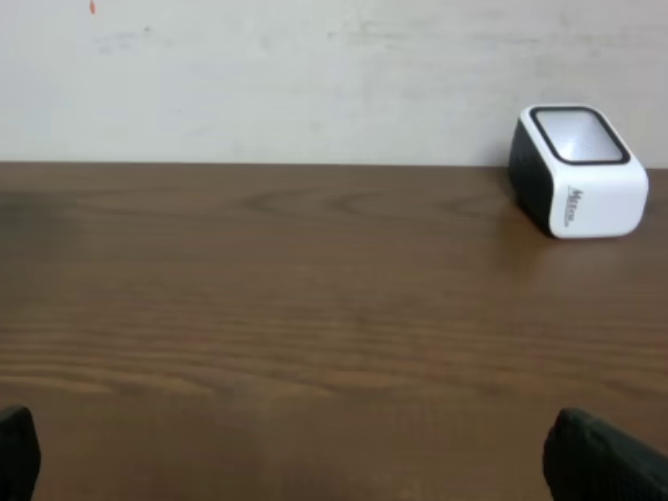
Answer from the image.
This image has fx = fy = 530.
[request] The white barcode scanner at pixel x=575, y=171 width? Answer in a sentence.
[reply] The estimated width of the white barcode scanner at pixel x=575, y=171 is 11.6cm.
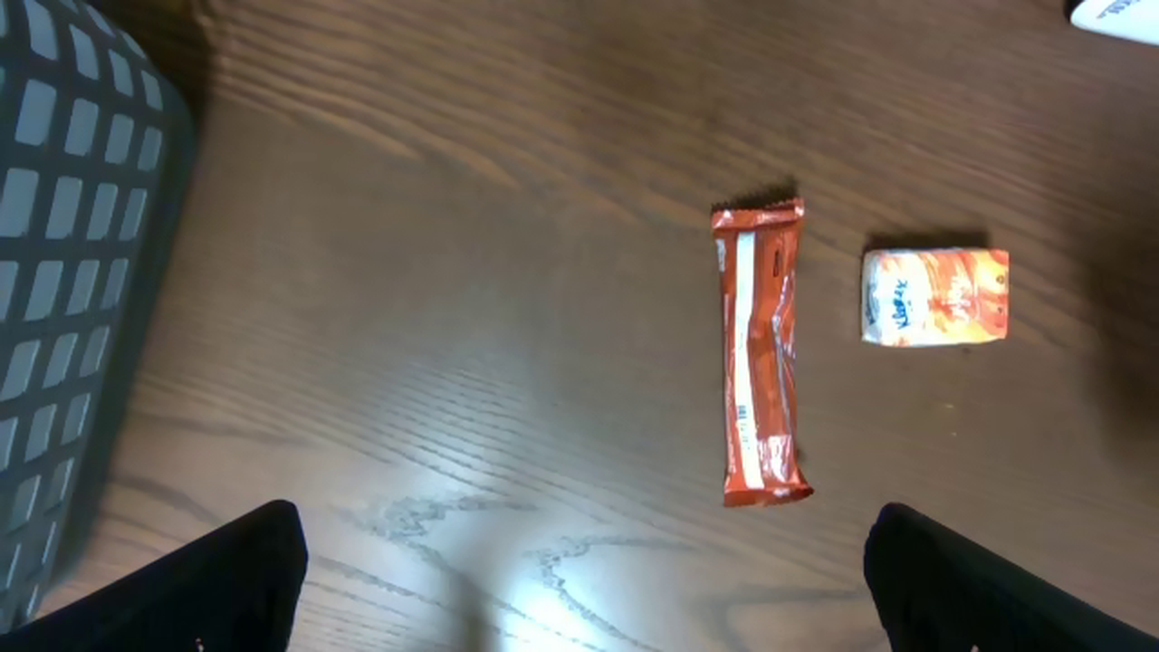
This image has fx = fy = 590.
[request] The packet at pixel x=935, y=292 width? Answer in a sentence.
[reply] The estimated width of the packet at pixel x=935, y=292 is 5.3cm.
